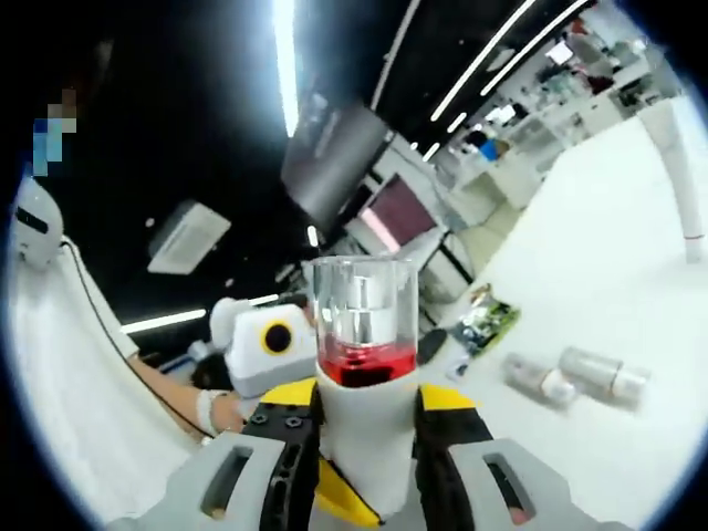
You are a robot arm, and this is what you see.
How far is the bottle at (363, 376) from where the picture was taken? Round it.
0.08m
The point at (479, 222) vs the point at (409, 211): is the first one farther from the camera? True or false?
true
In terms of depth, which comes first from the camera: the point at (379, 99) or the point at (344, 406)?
the point at (344, 406)
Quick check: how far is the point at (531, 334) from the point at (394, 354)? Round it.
0.32m
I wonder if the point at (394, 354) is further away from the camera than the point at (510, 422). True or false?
false
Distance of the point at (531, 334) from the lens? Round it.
0.28m
